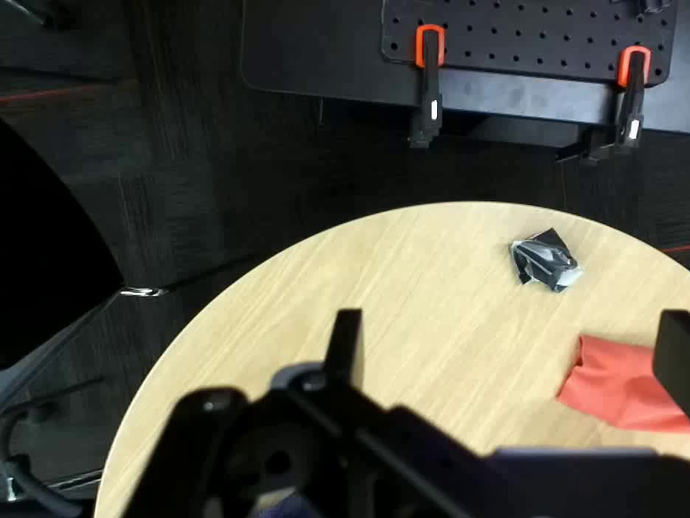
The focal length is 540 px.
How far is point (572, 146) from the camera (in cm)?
71.0
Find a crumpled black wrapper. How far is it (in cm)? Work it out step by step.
Location: (546, 260)
Edge pixels: (535, 235), (556, 291)
Size in the image = √((556 - 535)² + (291 - 235)²) = 60 px
Real size ≈ 6.8 cm
Depth = focal length × real size / size in the image = 540 × 6.8 / 60 = 61.2 cm
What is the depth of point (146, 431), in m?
0.63
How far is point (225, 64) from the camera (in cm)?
127.3
